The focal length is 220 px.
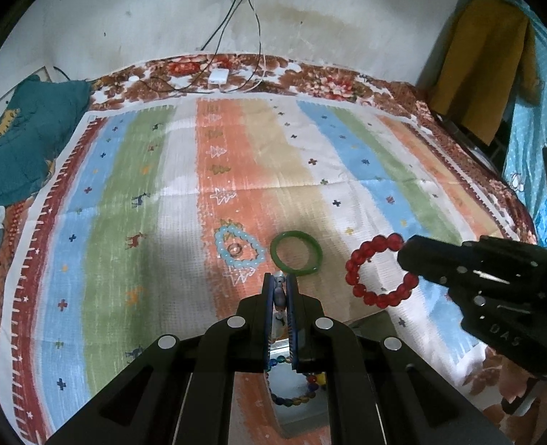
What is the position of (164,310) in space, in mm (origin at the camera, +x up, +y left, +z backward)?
(-102, 128, -223)

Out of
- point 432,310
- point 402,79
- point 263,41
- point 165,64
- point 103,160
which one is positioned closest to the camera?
point 432,310

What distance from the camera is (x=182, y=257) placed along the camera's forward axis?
0.894 feet

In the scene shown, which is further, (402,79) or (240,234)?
(402,79)

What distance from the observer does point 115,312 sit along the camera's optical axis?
20.4 cm

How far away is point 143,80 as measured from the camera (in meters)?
0.604

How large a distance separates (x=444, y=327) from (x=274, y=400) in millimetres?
280

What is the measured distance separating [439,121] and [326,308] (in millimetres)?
1216

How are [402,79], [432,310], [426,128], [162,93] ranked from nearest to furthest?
[432,310] < [162,93] < [426,128] < [402,79]

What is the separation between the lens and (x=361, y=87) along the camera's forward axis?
837 mm

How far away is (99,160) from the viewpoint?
0.364m

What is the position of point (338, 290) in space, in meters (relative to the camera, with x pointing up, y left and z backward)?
(-0.090, -0.087, -0.278)

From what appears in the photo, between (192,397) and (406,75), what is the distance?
1525 millimetres

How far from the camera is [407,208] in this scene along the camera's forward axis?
0.416m

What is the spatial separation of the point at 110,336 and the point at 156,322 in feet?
0.224

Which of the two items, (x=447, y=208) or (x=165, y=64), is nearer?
(x=447, y=208)

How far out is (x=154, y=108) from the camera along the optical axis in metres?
0.518

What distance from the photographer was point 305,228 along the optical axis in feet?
1.104

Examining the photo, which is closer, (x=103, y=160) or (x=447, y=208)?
(x=103, y=160)

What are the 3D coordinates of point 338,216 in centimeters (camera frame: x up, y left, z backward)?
(1.0, -11.0, -36.2)

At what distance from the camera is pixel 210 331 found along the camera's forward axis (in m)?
0.072

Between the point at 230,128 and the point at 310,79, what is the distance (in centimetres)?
53.2

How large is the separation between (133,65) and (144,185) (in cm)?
78.3
